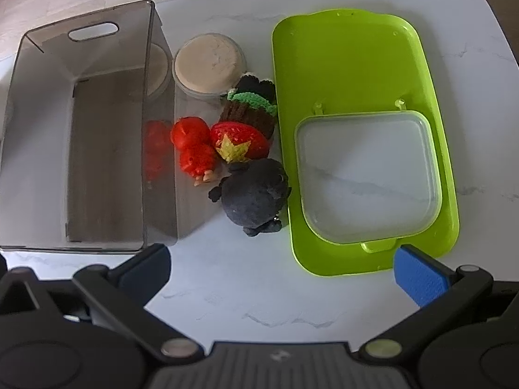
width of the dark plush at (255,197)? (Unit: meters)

0.081m

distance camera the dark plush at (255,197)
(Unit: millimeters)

393mm

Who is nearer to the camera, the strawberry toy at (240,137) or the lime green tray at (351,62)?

the strawberry toy

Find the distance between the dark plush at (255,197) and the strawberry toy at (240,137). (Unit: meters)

0.077m

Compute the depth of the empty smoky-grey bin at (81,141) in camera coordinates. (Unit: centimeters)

46.1cm

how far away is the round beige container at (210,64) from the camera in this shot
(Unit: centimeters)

45.9cm

